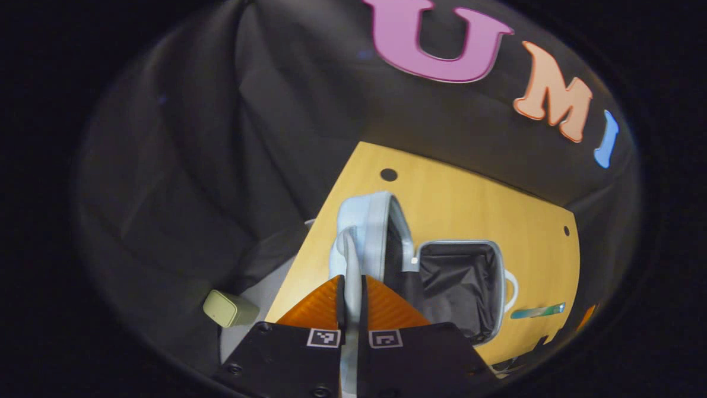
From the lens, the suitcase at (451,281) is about 35.9 centimeters away.
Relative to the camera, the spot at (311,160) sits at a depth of 78.6 centimeters.
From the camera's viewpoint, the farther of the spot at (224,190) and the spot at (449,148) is the spot at (224,190).
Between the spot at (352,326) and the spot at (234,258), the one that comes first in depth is the spot at (352,326).
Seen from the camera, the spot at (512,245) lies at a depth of 40.2 centimeters.
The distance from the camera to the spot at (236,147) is 63.3 centimeters.
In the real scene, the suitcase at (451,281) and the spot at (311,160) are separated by 71.5 centimeters, point to point.
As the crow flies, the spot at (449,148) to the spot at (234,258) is 108.5 centimeters.
